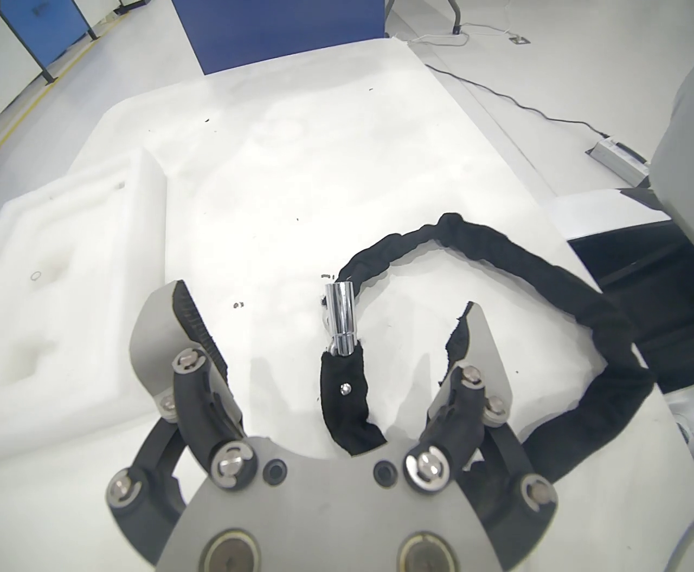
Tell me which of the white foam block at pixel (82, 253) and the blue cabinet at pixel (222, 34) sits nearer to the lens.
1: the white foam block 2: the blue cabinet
1
